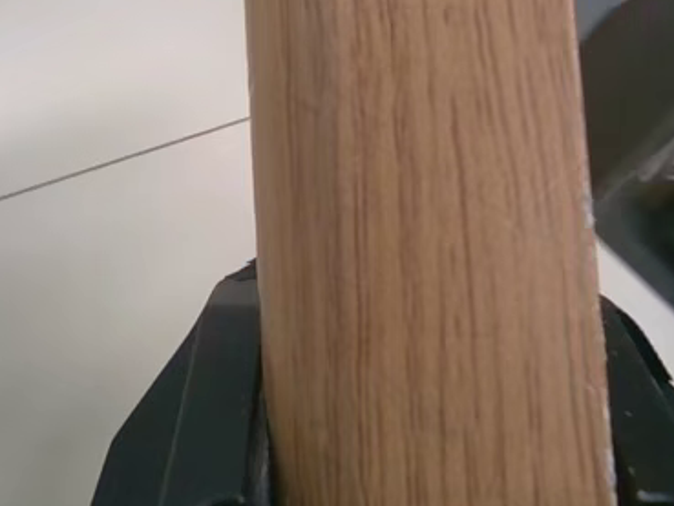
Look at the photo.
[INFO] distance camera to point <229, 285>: 3.3 inches
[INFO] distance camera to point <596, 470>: 2.4 inches
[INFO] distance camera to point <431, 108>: 2.5 inches
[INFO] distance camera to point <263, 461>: 2.6 inches
